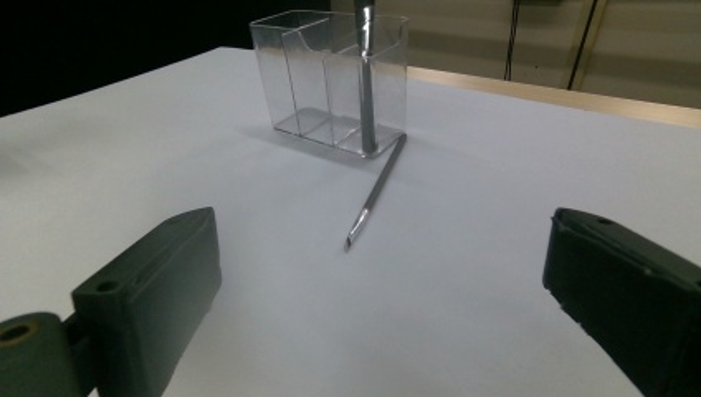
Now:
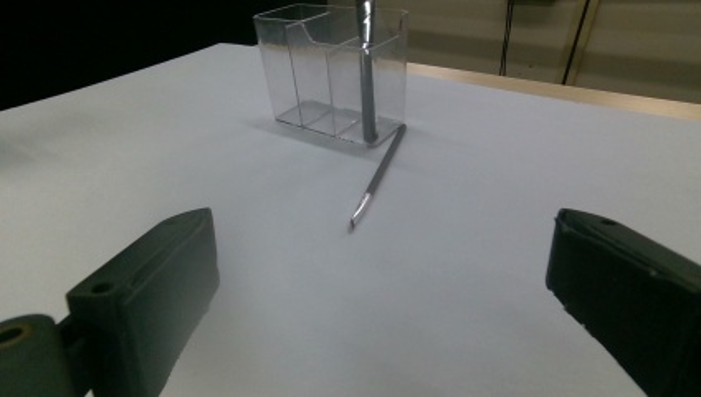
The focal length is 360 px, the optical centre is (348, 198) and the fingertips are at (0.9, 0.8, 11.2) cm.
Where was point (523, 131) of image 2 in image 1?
[527, 141]
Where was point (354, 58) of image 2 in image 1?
[352, 66]
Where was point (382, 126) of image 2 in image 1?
[382, 136]
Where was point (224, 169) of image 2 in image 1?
[220, 180]
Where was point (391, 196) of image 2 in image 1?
[391, 205]
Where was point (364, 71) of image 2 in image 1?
[363, 80]
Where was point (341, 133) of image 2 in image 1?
[340, 142]
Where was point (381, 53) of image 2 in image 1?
[380, 61]
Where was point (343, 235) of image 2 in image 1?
[341, 248]
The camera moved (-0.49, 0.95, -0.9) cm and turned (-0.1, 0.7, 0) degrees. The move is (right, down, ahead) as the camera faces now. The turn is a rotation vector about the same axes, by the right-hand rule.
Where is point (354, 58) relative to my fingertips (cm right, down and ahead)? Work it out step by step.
Match in image 1: (352, 66)
Lens distortion: small
Corrected for the turn = (352, 66) rotated by (0.1, -0.7, 0) degrees = (348, 65)
Parallax in y = 65 − 58 = 7 px, too small to triangulate
Estimated depth ≈ 27.1 cm
Right of the camera = (x − centre x) × depth / focal length = (354 − 348) × 27.1 / 360 = 0.5 cm
Down from the camera = (y − centre y) × depth / focal length = (58 − 198) × 27.1 / 360 = -10.5 cm
Offset = (right, down, depth) − fingertips = (0.5, -10.5, 27.1) − (0.9, 0.8, 11.2) = (-0.4, -11.3, 15.9) cm
Is that point where the fingertips would close? no
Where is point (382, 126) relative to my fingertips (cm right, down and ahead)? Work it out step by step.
Match in image 1: (382, 136)
Lens distortion: small
Corrected for the turn = (382, 136) rotated by (0.1, -0.7, 0) degrees = (378, 135)
Parallax in y = 135 − 126 = 9 px, too small to triangulate
Estimated depth ≈ 30.9 cm
Right of the camera = (x − centre x) × depth / focal length = (382 − 348) × 30.9 / 360 = 2.9 cm
Down from the camera = (y − centre y) × depth / focal length = (126 − 198) × 30.9 / 360 = -6.2 cm
Offset = (right, down, depth) − fingertips = (2.9, -6.2, 30.9) − (0.9, 0.8, 11.2) = (2.0, -7.0, 19.7) cm
Is that point where the fingertips would close? no
